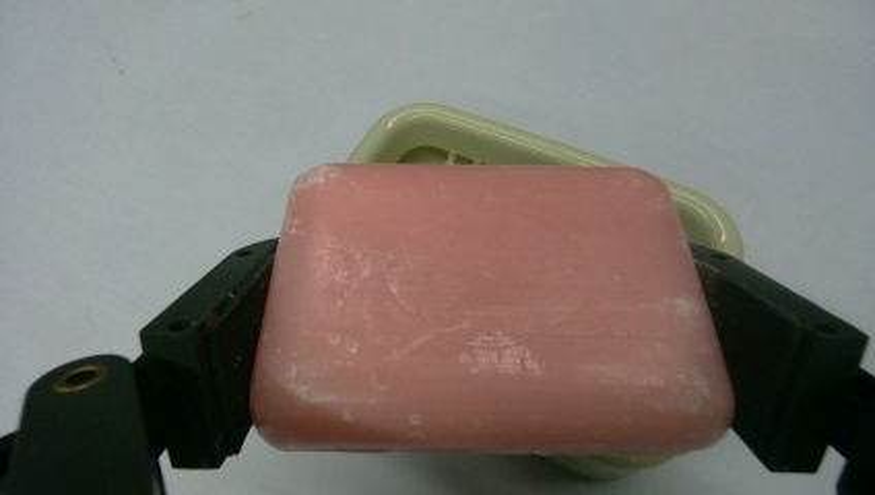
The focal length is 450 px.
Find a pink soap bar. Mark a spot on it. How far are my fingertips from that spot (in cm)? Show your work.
Where the fingertips would meet: pixel (472, 273), depth: about 11.2 cm
Pink soap bar: pixel (488, 316), depth: about 7.0 cm
Ahead = object depth - fingertip depth = 7.0 - 11.2 = -4.2 cm
Right of the fingertips: about -0.1 cm
Down from the fingertips: about 0.4 cm
Straight-line distance = sqrt(ahead^2 + right^2 + down^2) = sqrt((-4.2)^2 + (-0.1)^2 + 0.4^2) = 4.2 cm
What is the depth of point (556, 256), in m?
0.075
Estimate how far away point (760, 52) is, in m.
0.203
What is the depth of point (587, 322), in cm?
6.9
